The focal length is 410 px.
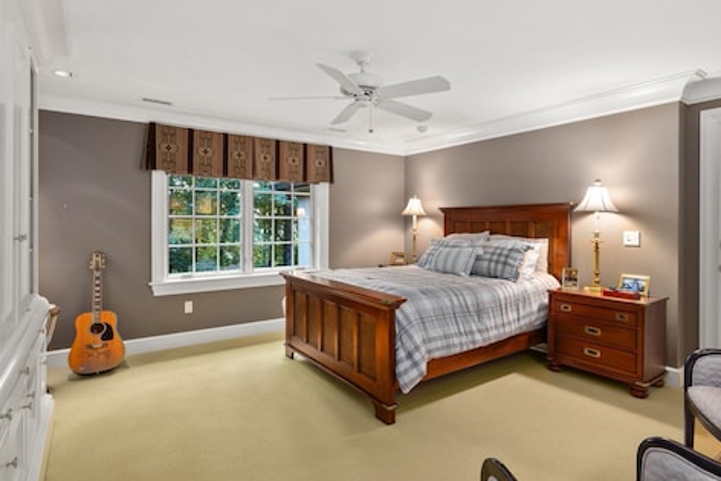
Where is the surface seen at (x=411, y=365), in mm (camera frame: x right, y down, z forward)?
(343, 829, 2738)

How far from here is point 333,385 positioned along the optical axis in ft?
11.0

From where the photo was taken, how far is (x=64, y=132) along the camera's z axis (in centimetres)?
379

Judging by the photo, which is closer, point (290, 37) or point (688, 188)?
point (290, 37)

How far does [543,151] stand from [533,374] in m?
2.20

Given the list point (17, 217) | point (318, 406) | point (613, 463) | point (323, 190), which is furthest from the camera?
point (323, 190)

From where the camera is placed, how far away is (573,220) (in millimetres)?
3958

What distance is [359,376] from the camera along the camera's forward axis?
299cm

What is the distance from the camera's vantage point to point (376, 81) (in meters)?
2.81

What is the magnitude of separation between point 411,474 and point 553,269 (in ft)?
8.85

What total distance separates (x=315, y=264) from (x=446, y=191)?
1.94 m

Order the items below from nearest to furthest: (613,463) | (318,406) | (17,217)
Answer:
(17,217) < (613,463) < (318,406)

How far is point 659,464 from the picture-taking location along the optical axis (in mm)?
1219

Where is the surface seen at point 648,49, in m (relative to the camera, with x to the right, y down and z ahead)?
(1.90, -1.26, 2.66)

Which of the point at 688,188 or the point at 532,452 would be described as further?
the point at 688,188

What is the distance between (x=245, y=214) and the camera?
479 centimetres

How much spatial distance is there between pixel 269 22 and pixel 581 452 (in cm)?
303

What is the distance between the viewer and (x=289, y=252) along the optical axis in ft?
17.1

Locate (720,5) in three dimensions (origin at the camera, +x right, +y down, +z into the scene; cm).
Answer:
(190, -124, 211)

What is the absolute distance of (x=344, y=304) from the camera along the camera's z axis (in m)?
3.16

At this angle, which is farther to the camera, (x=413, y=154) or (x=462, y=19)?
(x=413, y=154)

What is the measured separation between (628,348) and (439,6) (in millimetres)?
2826

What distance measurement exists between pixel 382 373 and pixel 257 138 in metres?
3.13
